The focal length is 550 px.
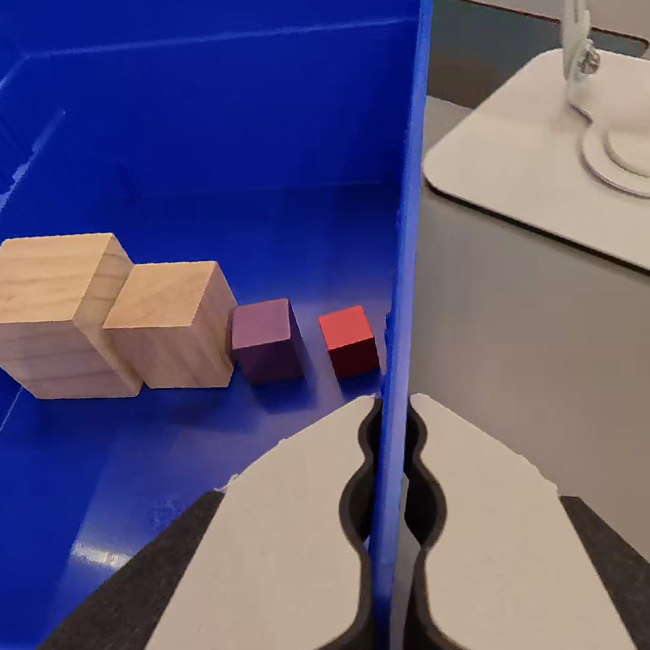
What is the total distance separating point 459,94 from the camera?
1.268 ft

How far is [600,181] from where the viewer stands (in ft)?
0.970

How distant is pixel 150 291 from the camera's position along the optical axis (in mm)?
242

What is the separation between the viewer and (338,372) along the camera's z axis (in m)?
0.241

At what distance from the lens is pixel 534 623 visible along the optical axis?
0.204 ft

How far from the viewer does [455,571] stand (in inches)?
2.82

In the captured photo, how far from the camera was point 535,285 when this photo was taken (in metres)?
0.262

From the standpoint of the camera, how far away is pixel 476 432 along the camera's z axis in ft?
0.345

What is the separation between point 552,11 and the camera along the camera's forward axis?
438 millimetres
